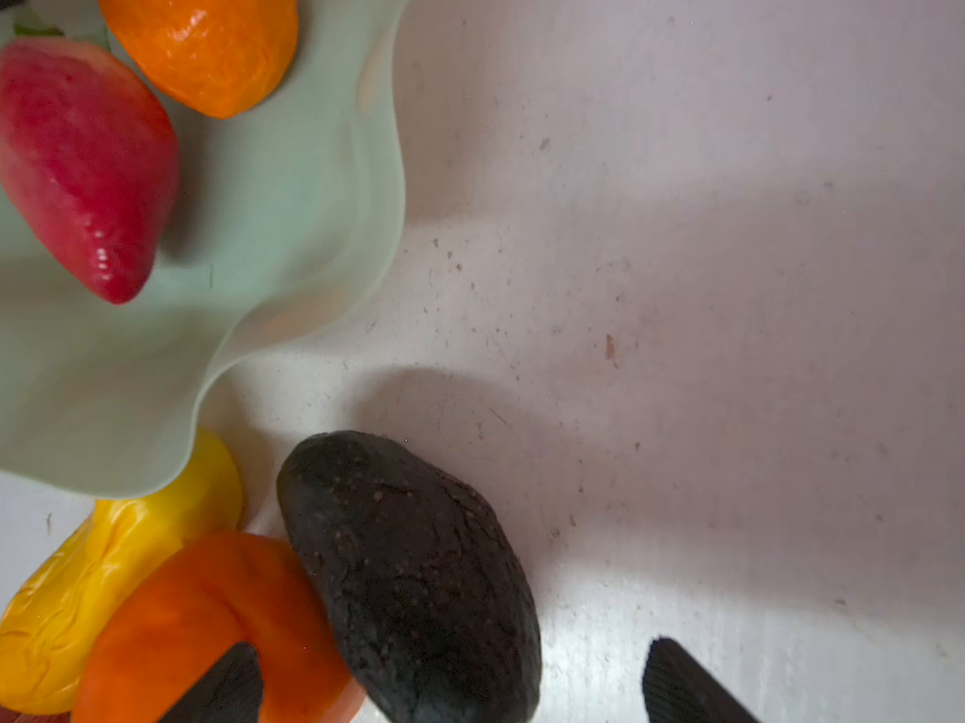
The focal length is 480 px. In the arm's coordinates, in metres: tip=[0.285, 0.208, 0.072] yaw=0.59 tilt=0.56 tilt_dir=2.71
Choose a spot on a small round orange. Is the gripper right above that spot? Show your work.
Small round orange: at (206, 32)
Going straight down, the gripper lands at: (469, 621)
Error right in the image ≈ -0.082 m
Error up in the image ≈ 0.154 m
Image right, in the arm's axes = (cos(yaw), sin(yaw)) = (cos(0.59), sin(0.59)) = (0.831, 0.556)
Image up, in the arm's axes = (-sin(yaw), cos(yaw)) = (-0.556, 0.831)
Move = error right × image right + error up × image up = -0.082 × (0.831, 0.556) + 0.154 × (-0.556, 0.831) = (-0.154, 0.082) m
Target = tip + move = (0.285, 0.208) + (-0.154, 0.082) = (0.131, 0.290) m
Distance to move = √((-0.154)² + 0.082²) = 0.174 m
Lined up (within 0.02 m)? 0.174 ≥ 0.02, so no
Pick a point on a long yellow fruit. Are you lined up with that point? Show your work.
Long yellow fruit: at (56, 616)
Going straight down, the gripper lands at: (469, 621)
Error right in the image ≈ -0.139 m
Error up in the image ≈ -0.017 m
Image right, in the arm's axes = (cos(yaw), sin(yaw)) = (cos(0.59), sin(0.59)) = (0.831, 0.556)
Image up, in the arm's axes = (-sin(yaw), cos(yaw)) = (-0.556, 0.831)
Move = error right × image right + error up × image up = -0.139 × (0.831, 0.556) + (-0.017) × (-0.556, 0.831) = (-0.106, -0.091) m
Target = tip + move = (0.285, 0.208) + (-0.106, -0.091) = (0.179, 0.117) m
Distance to move = √((-0.106)² + (-0.091)²) = 0.140 m
Lined up (within 0.02 m)? 0.140 ≥ 0.02, so no
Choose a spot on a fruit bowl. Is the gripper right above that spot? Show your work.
Fruit bowl: at (46, 384)
Going straight down, the gripper lands at: (469, 621)
Error right in the image ≈ -0.147 m
Error up in the image ≈ 0.054 m
Image right, in the arm's axes = (cos(yaw), sin(yaw)) = (cos(0.59), sin(0.59)) = (0.831, 0.556)
Image up, in the arm's axes = (-sin(yaw), cos(yaw)) = (-0.556, 0.831)
Move = error right × image right + error up × image up = -0.147 × (0.831, 0.556) + 0.054 × (-0.556, 0.831) = (-0.152, -0.037) m
Target = tip + move = (0.285, 0.208) + (-0.152, -0.037) = (0.133, 0.171) m
Distance to move = √((-0.152)² + (-0.037)²) = 0.156 m
Lined up (within 0.02 m)? 0.156 ≥ 0.02, so no
